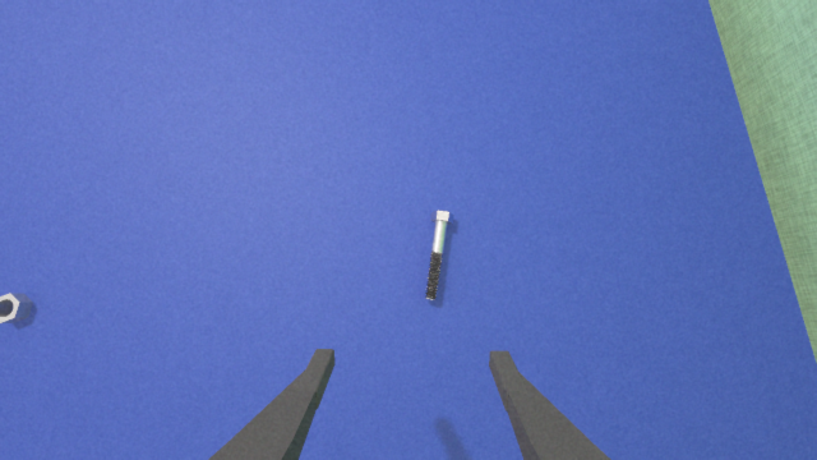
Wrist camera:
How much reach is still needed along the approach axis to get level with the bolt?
The along-axis distance from the fingertips to the bolt works out to 3.7in.
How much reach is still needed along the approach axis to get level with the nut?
The along-axis distance from the fingertips to the nut works out to 3.3in.
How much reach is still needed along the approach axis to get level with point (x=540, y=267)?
The along-axis distance from the fingertips to point (x=540, y=267) works out to 3.9in.
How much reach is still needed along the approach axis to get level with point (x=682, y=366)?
The along-axis distance from the fingertips to point (x=682, y=366) works out to 3.0in.
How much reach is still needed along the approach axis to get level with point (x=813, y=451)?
The along-axis distance from the fingertips to point (x=813, y=451) works out to 2.3in.
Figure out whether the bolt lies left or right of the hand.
The bolt is positioned to the gripper's right.
